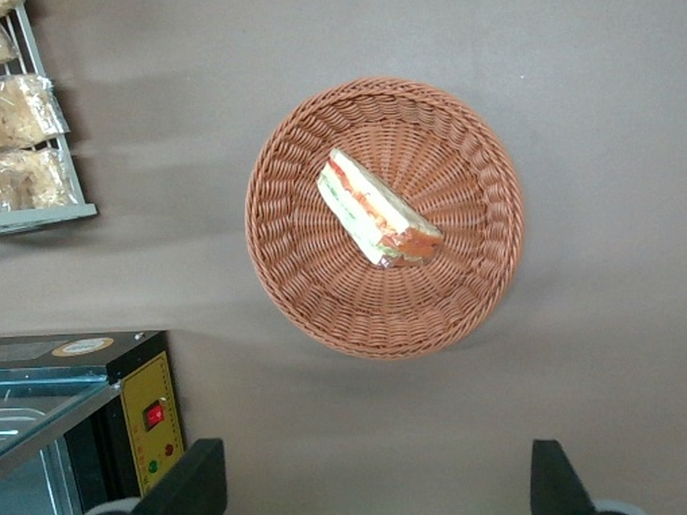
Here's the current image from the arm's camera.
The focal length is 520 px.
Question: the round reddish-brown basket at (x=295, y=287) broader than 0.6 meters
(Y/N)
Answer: N.

